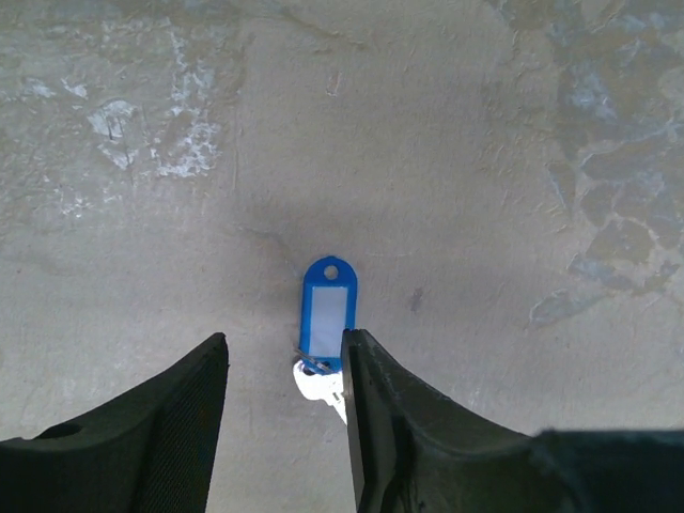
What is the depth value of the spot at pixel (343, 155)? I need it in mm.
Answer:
roughly 180 millimeters
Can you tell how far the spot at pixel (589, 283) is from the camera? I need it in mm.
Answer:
roughly 205 millimeters
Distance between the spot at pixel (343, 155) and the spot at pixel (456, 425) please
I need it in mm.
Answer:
roughly 126 millimeters
